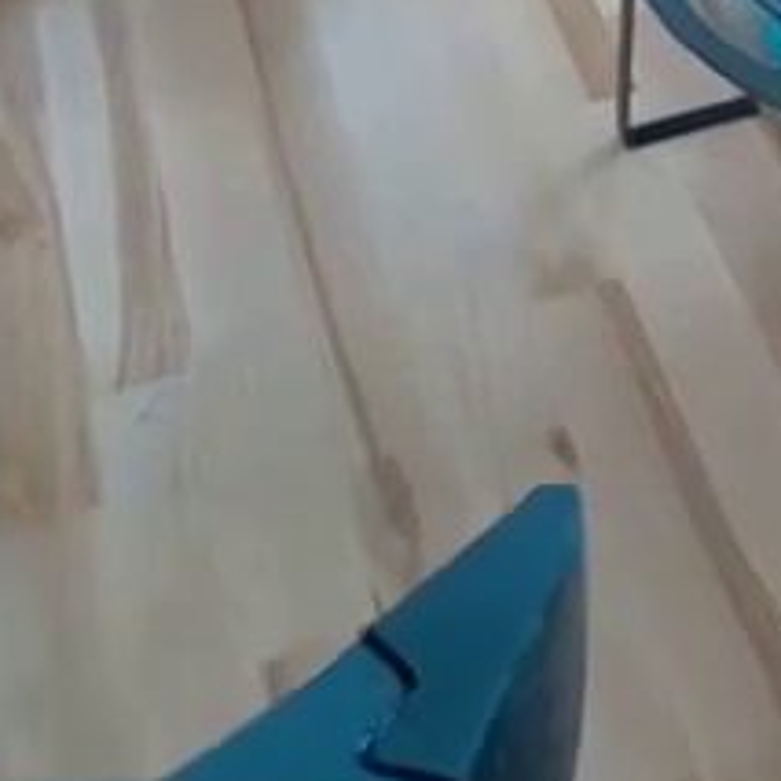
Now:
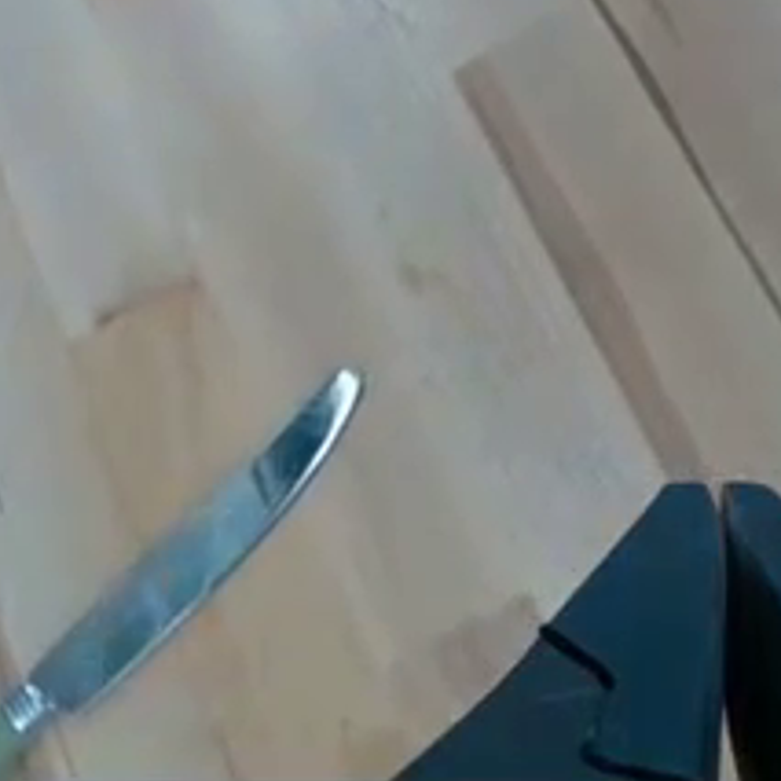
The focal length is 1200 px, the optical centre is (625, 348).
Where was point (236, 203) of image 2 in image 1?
[57, 735]
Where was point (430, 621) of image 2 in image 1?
out of view
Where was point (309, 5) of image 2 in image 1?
[165, 580]
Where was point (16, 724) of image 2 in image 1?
out of view
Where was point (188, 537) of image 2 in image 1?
out of view
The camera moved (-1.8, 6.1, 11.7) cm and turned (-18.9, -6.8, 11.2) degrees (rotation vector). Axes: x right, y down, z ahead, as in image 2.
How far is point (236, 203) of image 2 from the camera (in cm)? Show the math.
Same point in image 1: (57, 735)
Lens distortion: small
With the camera's turn undone = (57, 735) rotated by (18.9, 6.8, -11.2) degrees = (290, 399)
Parallax in y = 399 - 203 = 196 px
Pixels from centre = 399 - 348 = 51 px
Depth = (focal length * move down - pixels from centre * move ahead) / parallax = (1200 * 6.1 - 51 * 11.7) / 196 = (7320 - 596.7) / 196 = 6723.3 / 196 = 34.3 cm
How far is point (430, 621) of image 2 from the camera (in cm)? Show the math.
Same point in image 1: out of view, so can't triangulate
Depth by eye: about 29.9 cm
